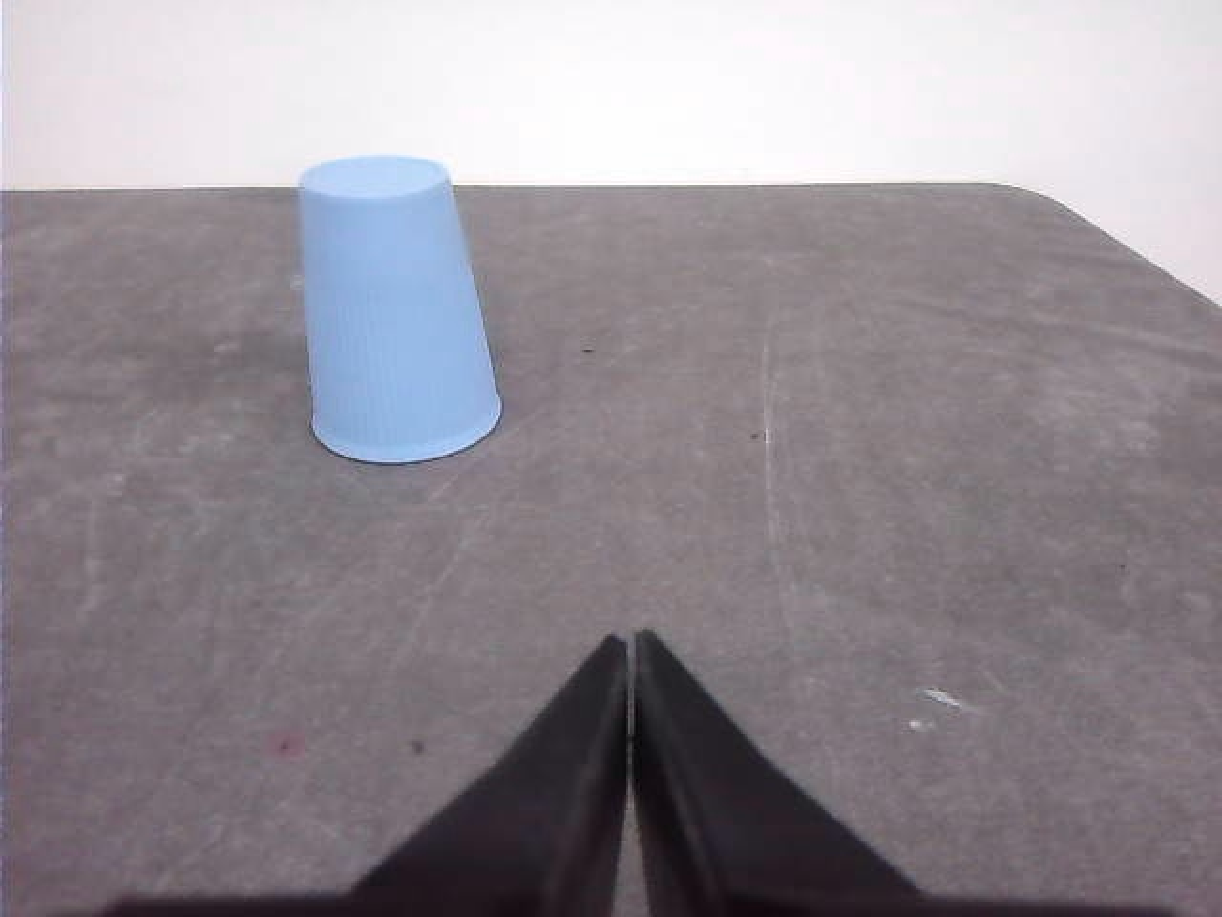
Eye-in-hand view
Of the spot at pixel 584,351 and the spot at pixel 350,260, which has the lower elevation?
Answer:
spot at pixel 584,351
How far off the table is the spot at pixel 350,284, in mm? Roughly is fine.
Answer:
75
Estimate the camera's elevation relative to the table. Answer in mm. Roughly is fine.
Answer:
205
